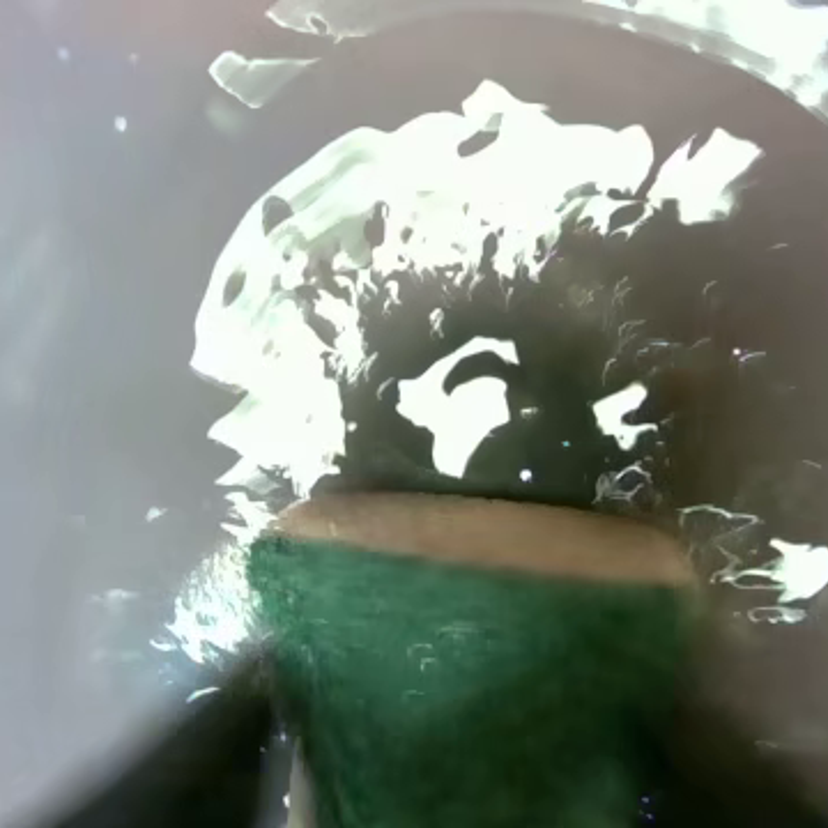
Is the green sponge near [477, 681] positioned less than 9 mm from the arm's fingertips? no
